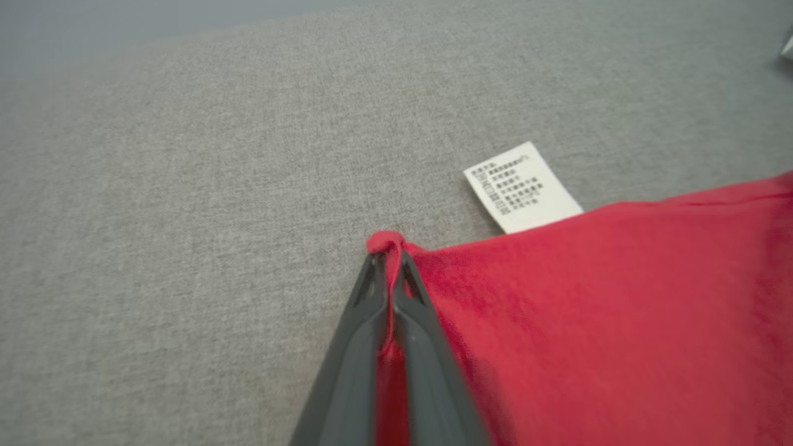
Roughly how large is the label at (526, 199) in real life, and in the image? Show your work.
Real span ~ 3.0 cm
Edge pixels: (494, 156), (545, 224)
Span in the image = sqrt((545 - 494)**2 + (224 - 156)**2) = 85 px
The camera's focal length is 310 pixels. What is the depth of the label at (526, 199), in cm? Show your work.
Distance = focal length * real span / span in the image = 310 * 3.0 / 85 = 10.9 cm
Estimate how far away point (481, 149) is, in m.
0.122
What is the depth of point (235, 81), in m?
0.158
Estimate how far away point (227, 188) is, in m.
0.119
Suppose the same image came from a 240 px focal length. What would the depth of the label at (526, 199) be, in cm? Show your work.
Distance = focal length * real span / span in the image = 240 * 3.0 / 85 = 8.5 cm
